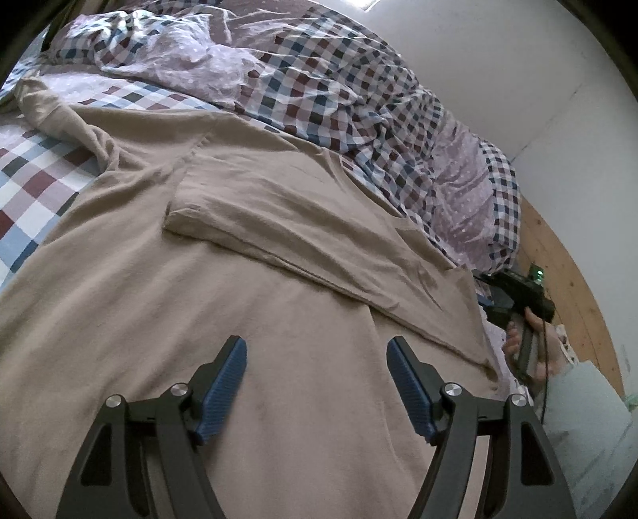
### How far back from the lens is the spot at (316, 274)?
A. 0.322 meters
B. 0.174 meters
B. 0.174 meters

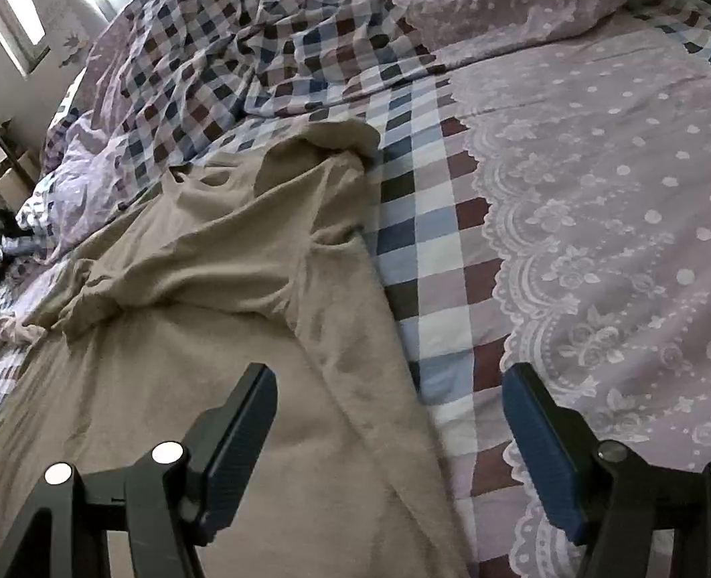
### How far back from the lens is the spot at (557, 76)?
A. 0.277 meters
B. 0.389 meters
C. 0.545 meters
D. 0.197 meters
A. 0.277 meters

